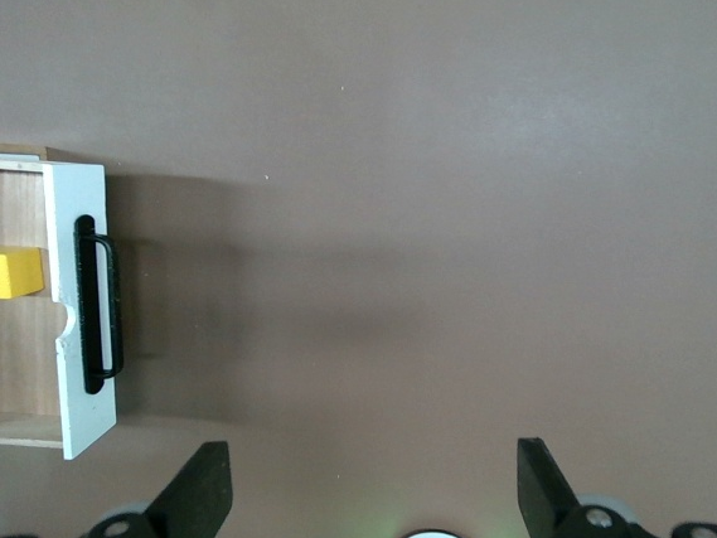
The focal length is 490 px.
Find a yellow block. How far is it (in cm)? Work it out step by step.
Location: (20, 263)
Endpoints: (22, 247), (22, 295)
Size in the image = 295 − 247 = 48 px
True size ≈ 5.2 cm
Depth = focal length × true size ÷ size in the image = 490 × 5.2 ÷ 48 = 53.1 cm
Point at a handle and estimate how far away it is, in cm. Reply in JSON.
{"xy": [88, 238], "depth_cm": 51.5}
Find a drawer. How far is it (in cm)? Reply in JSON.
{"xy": [38, 406], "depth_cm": 59.6}
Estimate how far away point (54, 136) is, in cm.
65.1
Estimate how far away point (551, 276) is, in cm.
62.8
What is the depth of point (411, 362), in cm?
67.0
